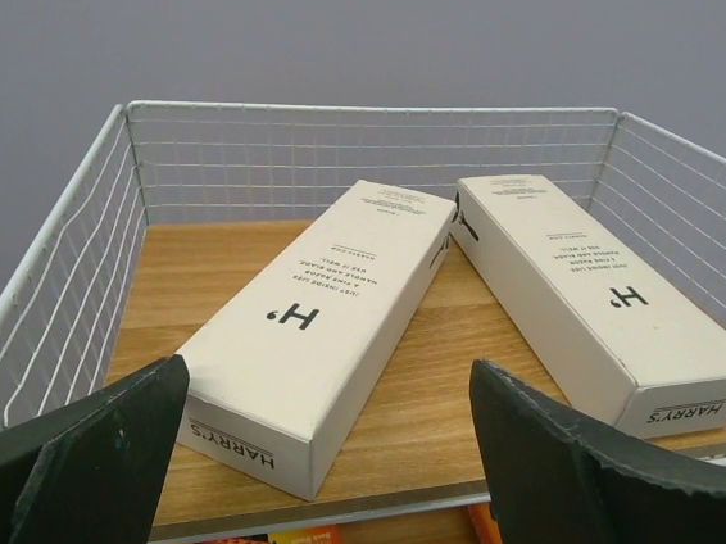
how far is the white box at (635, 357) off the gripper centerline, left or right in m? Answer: right: 0.107
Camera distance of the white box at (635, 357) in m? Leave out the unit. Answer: 0.174
